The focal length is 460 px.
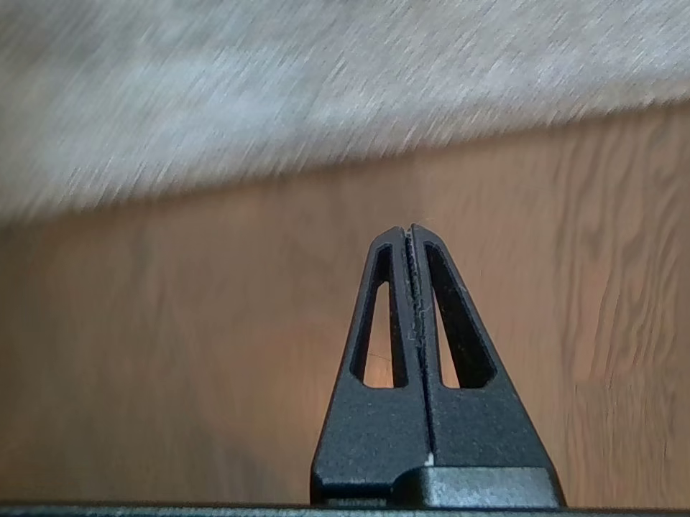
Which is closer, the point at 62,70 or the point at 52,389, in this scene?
the point at 62,70

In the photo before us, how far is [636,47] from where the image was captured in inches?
15.25

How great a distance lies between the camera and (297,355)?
1.532 ft

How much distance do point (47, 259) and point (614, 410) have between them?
1.938ft

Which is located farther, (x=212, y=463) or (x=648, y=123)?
(x=212, y=463)

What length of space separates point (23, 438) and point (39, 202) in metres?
0.254

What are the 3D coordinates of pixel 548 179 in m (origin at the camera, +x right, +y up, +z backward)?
(0.189, 0.073, -0.420)

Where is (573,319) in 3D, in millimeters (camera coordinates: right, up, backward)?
(230, -62, -453)

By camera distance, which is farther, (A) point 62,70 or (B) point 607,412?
(B) point 607,412

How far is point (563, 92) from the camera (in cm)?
39.6

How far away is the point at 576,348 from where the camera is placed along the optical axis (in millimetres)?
461

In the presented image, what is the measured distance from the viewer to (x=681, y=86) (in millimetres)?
396

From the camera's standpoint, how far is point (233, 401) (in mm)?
480

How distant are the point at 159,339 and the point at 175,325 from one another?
0.87 inches

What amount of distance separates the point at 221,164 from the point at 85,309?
0.198m

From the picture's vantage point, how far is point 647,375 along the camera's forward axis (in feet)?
1.540

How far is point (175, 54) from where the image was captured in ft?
1.278

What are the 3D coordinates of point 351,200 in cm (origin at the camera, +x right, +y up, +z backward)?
(0.6, 5.3, -42.8)

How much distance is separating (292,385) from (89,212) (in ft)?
0.828

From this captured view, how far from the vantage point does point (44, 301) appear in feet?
1.490

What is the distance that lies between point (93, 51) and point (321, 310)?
0.295 metres
